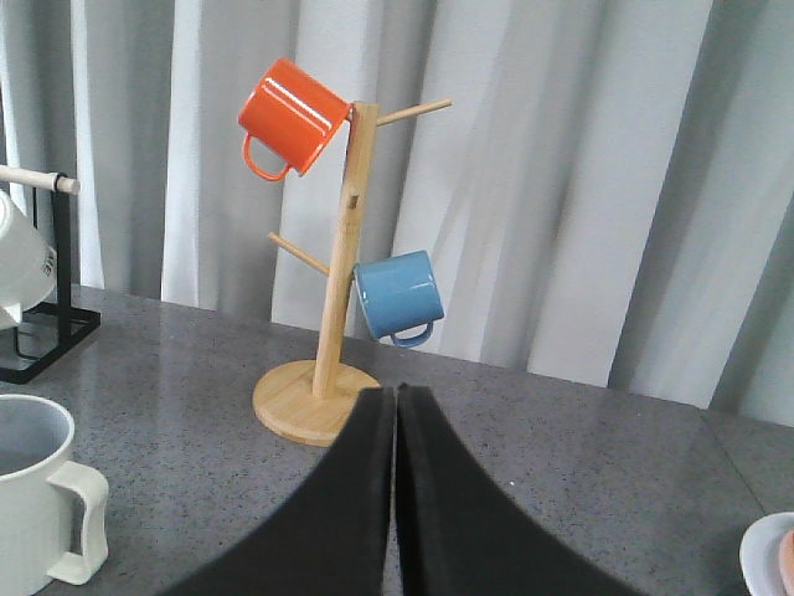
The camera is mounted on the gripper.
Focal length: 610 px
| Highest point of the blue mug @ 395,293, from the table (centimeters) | 16.0 |
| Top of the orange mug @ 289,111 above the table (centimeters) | 30.0 |
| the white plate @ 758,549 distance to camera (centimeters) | 46.1 |
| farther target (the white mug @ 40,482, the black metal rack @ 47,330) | black metal rack |
